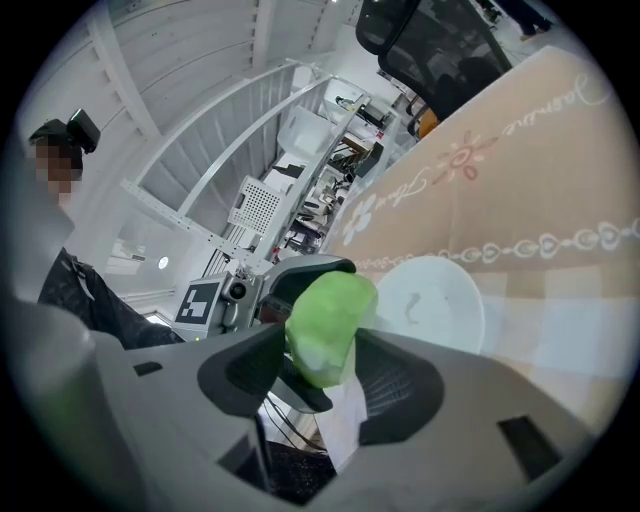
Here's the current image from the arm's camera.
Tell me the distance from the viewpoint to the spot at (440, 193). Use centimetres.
Somewhere near 17 cm.
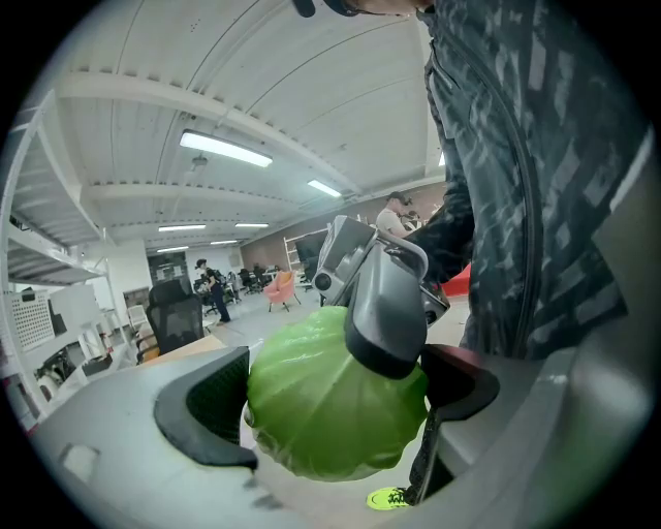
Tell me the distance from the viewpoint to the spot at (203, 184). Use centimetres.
Somewhere near 234 cm.
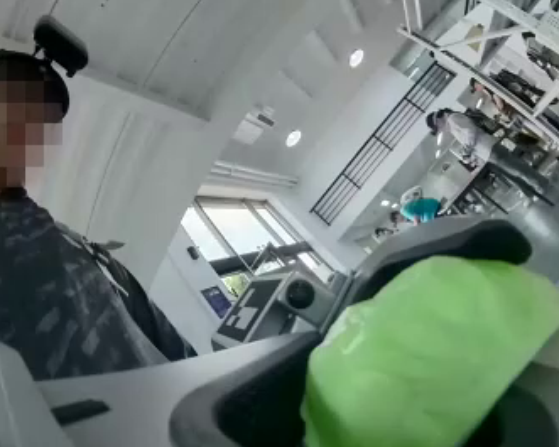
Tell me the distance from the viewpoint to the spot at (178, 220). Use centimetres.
Somewhere near 247 cm.
